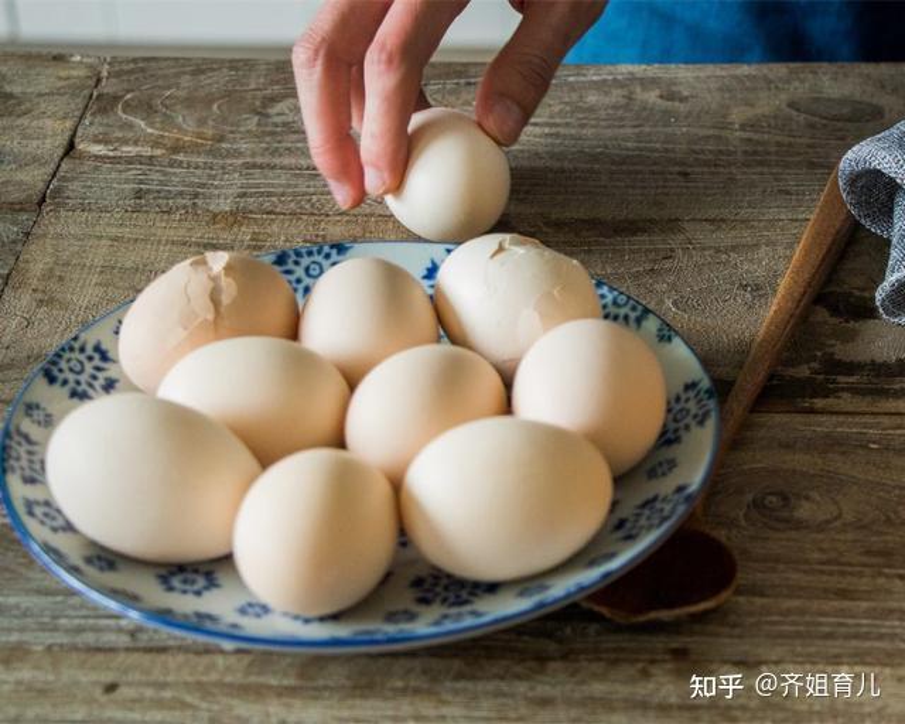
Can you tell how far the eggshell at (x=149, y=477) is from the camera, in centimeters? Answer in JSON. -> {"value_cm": 53.3}
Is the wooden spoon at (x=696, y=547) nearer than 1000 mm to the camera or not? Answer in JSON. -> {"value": true}
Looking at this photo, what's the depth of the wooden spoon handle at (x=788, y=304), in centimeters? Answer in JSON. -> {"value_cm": 68.1}
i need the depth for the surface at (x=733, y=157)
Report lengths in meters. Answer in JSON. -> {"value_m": 0.804}
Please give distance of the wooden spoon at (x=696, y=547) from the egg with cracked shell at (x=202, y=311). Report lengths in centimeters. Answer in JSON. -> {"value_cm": 16.5}
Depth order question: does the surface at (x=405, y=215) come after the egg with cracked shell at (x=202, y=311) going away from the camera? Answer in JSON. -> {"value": true}
